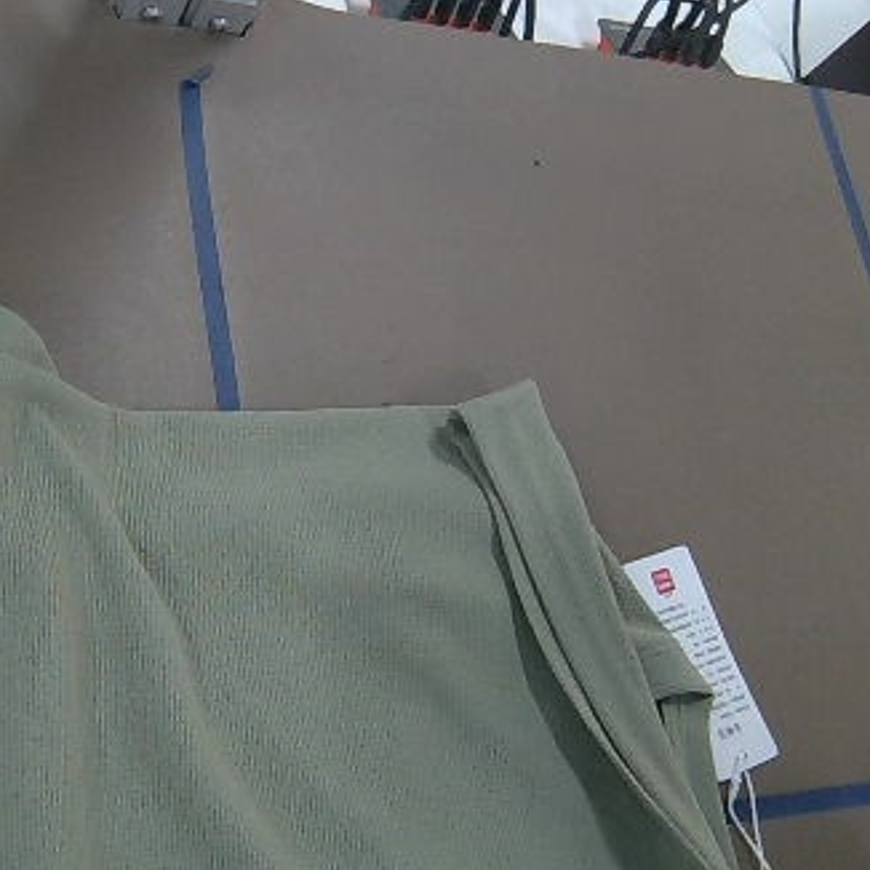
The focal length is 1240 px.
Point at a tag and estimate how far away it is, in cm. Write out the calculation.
Pixel: (671, 585)
Endpoints: (656, 556), (749, 766)
Size in the image = sqrt((749 - 656)^2 + (766 - 556)^2) = 230 px
Real size ≈ 9.9 cm
Distance from the camera = focal length * real size / size in the image = 1240 * 9.9 / 230 = 53.4 cm
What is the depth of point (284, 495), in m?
0.504
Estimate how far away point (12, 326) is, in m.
0.462
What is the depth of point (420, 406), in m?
0.549
